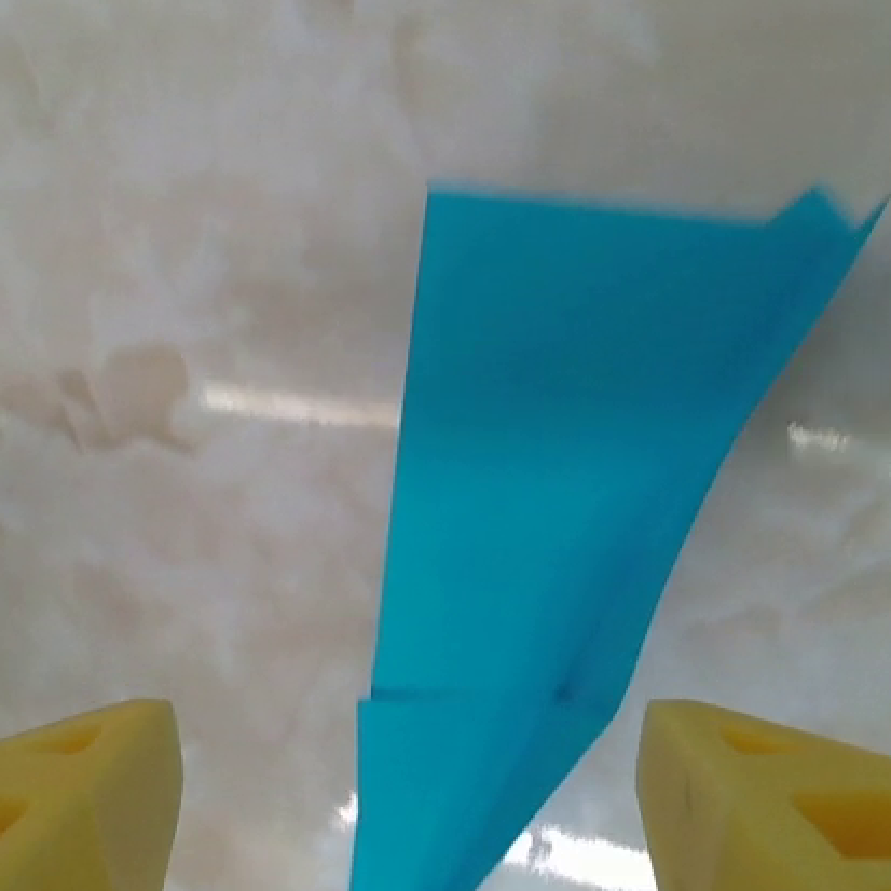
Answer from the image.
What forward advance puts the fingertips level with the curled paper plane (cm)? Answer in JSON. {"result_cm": 9.8}
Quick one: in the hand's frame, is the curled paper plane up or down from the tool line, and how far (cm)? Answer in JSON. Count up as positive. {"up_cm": 0.9}
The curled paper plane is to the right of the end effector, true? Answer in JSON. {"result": true}
